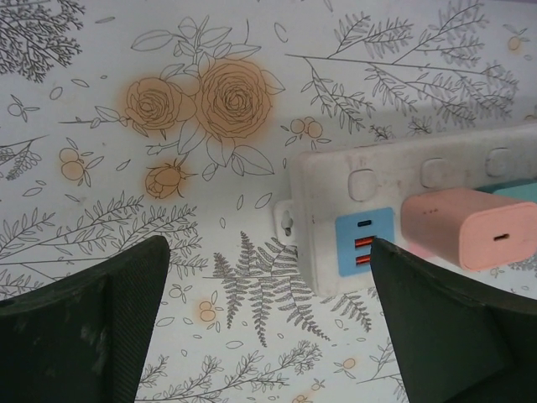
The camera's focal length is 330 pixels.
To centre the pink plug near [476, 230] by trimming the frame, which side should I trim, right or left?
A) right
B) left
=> B
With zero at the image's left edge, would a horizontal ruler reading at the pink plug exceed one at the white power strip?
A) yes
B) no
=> A
